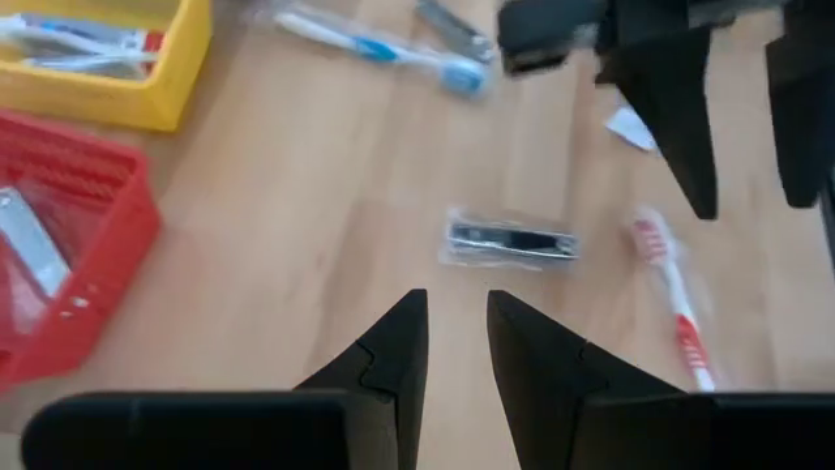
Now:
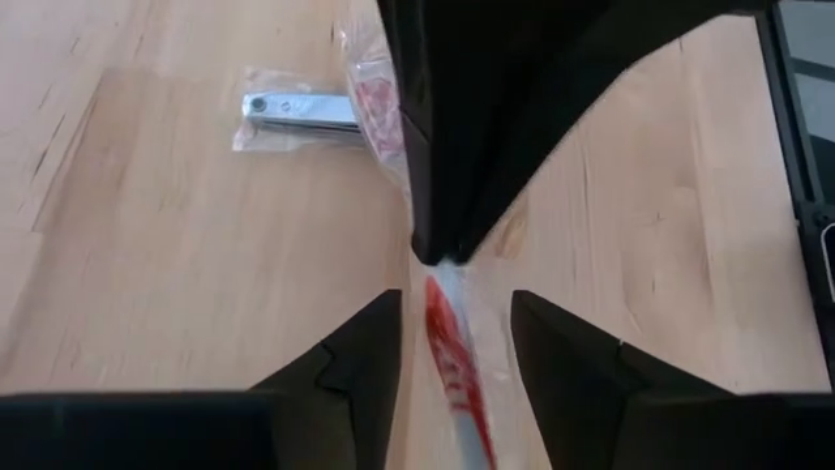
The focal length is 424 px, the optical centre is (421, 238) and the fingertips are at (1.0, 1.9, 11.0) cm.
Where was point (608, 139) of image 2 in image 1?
[701, 269]
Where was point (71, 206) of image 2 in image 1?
[338, 295]
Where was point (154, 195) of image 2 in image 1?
[389, 291]
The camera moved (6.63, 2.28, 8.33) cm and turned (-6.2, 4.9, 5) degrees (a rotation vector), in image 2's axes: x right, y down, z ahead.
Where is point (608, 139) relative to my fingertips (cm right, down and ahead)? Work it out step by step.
Same point in image 1: (701, 269)
Lens distortion: small
With the camera's turn undone = (701, 269) rotated by (6.2, -4.9, -5) degrees = (651, 201)
Shift in y = 201 - 139 = 62 px
Pixels from centre = 201 - 238 = -37 px
Depth = (focal length * move down - pixels from centre * move ahead) / shift = (424 * 2.28 - (-37) * 8.33) / 62 = (966.72 - (-308.21)) / 62 = 1274.93 / 62 = 20.6 cm
Right of the camera = (x - centre x) * depth / focal length = (608 - 421) * 20.6 / 424 = 9.1 cm
Down from the camera = (y - centre y) * depth / focal length = (139 - 238) * 20.6 / 424 = -4.8 cm
Offset = (right, down, depth) - fingertips = (9.1, -4.8, 20.6) - (1.0, 1.9, 11.0) = (8.1, -6.7, 9.6) cm
Between the fingers? no
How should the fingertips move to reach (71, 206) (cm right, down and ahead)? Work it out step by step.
Same point in image 1: (338, 295)
Lens distortion: small
With the camera's turn undone = (338, 295) rotated by (6.2, -4.9, -5) degrees = (304, 258)
Shift in x = 304 - 71 = 233 px
Pixels from centre = 304 - 421 = -117 px
Depth = (focal length * move right - pixels from centre * move ahead) / shift = (424 * 6.63 - (-117) * 8.33) / 233 = (2811.12 - (-974.61)) / 233 = 3785.73 / 233 = 16.2 cm
Right of the camera ≈ -13.6 cm
Down from the camera ≈ -1.2 cm
Offset = (right, down, depth) - fingertips = (-13.6, -1.2, 16.2) - (1.0, 1.9, 11.0) = (-14.6, -3.1, 5.2) cm
Between the fingers? no
